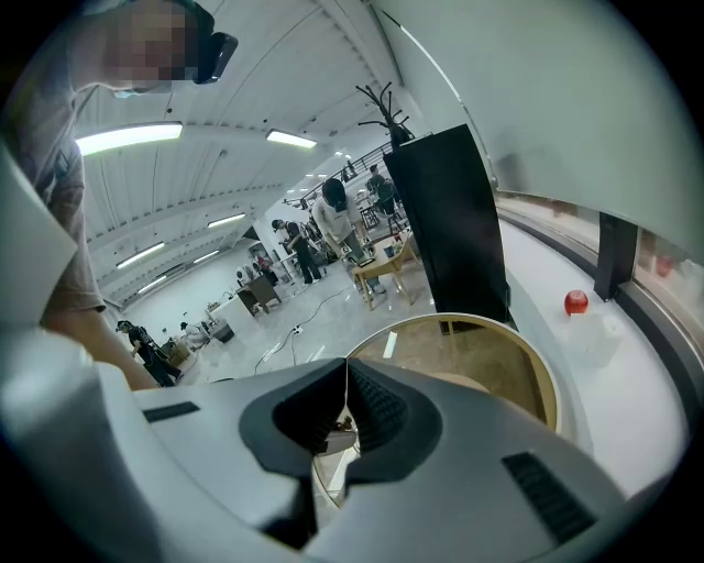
**Between the point at (356, 298) and the point at (216, 187), how far is it in metres? Roughly is fine. Format: JSON**
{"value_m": 3.7}

**Next, the distance between the point at (402, 261) and the point at (208, 288). Give it in metres. Roughly is fine. Format: JSON**
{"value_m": 5.5}

**Depth reading at the point at (220, 276) in metres? Roughly is fine. Format: JSON**
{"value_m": 4.4}

**Give me the range from the camera to the point at (493, 266). Give it in metres. Roughly is fine. Format: JSON**
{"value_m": 0.7}

**Estimate how far from the lens the point at (208, 288) is. Give it in metres. Roughly is fine. Format: JSON**
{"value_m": 4.1}

**Does the point at (309, 351) lie beyond 0.9m of the camera? Format: JSON**
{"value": true}

